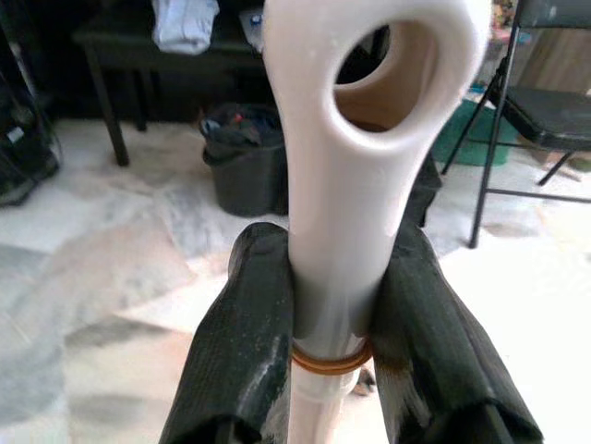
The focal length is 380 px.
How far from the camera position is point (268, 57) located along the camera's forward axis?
0.237 ft

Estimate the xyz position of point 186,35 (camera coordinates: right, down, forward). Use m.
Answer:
(-0.294, -0.479, 0.983)

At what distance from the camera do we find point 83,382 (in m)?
0.779

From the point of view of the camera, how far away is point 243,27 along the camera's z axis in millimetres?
1083

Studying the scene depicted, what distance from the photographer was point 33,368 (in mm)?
790

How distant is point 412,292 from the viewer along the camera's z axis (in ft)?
0.220

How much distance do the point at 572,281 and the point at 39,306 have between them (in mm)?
1410

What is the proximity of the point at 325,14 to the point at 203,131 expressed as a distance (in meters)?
1.009

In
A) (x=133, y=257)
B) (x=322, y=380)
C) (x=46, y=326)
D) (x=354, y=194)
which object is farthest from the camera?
(x=133, y=257)

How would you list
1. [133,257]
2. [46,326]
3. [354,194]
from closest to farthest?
[354,194] → [46,326] → [133,257]

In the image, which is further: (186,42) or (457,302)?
(186,42)

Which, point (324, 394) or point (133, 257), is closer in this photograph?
point (324, 394)

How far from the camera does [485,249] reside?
45.16 inches

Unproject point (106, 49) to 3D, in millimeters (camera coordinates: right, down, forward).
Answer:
(-527, -462, 1026)

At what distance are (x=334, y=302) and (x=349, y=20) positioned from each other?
0.170ft

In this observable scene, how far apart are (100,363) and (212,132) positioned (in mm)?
616

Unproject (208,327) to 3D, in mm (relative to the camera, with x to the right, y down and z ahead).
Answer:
(-16, 18, 64)

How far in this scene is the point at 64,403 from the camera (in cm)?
74.8

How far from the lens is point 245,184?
3.485 ft

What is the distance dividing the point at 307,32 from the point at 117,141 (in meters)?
1.342

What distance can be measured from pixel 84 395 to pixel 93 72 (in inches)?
33.50

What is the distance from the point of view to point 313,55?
68mm

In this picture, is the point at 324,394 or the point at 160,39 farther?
the point at 160,39
